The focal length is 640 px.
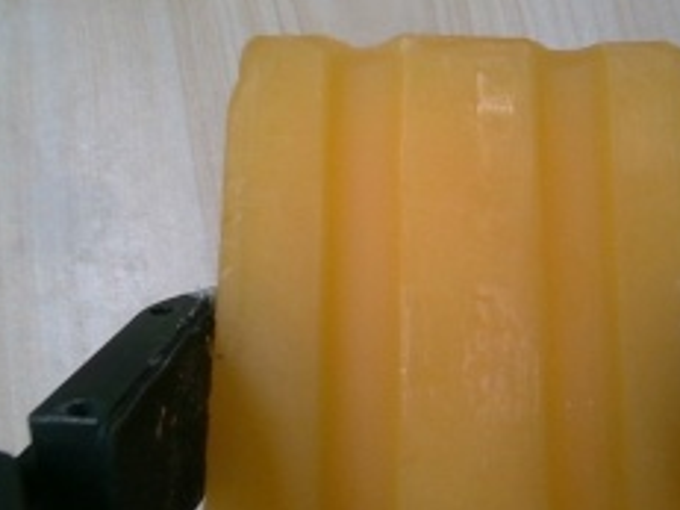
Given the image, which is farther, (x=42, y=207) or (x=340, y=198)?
(x=42, y=207)

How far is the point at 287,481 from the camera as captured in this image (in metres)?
0.078

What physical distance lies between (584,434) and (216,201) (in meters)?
0.133

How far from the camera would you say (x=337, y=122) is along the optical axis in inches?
3.50

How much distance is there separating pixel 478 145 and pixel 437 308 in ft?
0.073

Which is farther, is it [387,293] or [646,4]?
[646,4]

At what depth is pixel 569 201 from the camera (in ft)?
0.268

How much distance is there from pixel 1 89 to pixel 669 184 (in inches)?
7.39

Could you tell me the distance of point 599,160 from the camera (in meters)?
0.083

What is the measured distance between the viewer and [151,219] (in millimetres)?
186

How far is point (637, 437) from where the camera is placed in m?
0.074

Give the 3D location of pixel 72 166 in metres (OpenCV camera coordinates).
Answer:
(-0.076, -0.025, 0.191)

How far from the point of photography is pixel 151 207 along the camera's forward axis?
0.186 meters

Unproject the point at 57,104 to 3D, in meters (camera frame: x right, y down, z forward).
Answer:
(-0.082, -0.044, 0.195)

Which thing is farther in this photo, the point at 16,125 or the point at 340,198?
the point at 16,125

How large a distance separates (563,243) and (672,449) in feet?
0.093

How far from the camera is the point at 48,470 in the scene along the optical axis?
0.066m

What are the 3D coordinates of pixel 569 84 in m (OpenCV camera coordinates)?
(0.032, -0.024, 0.087)

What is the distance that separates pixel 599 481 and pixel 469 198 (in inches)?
1.50

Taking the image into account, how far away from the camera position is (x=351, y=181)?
8.6 cm
